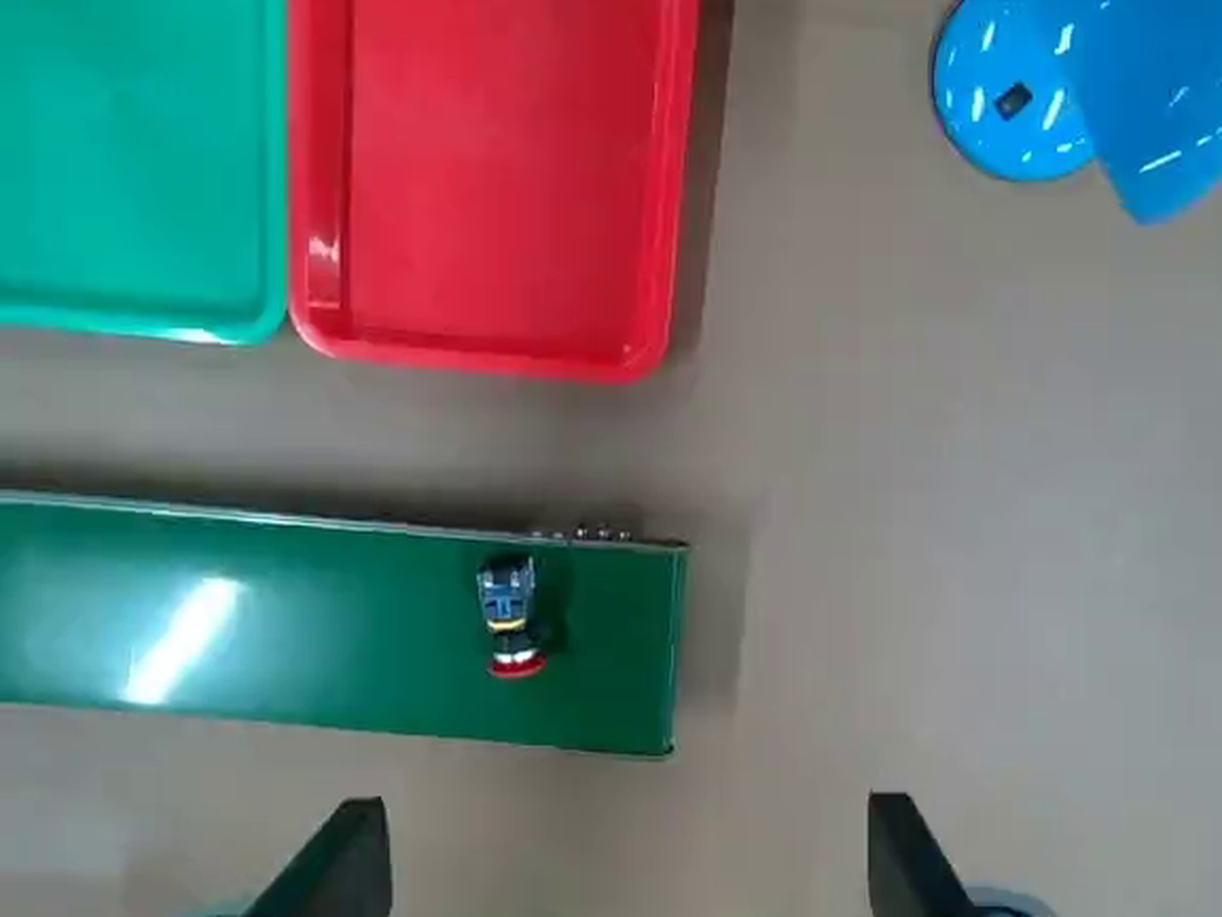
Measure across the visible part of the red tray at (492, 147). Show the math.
Physical span ≈ 26.1 cm
Edges: (294, 188), (681, 190)
Span in pixels = √((681 - 294)² + (190 - 188)²) = 387 px
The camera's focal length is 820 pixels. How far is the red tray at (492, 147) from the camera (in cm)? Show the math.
Distance = focal length · physical span / span in pixels = 820 · 26.1 / 387 = 55.3 cm
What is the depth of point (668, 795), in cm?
67.4
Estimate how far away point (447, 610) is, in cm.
57.0
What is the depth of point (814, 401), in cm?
60.6
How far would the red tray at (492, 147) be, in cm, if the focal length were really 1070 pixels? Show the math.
Distance = focal length · physical span / span in pixels = 1070 · 26.1 / 387 = 72.2 cm
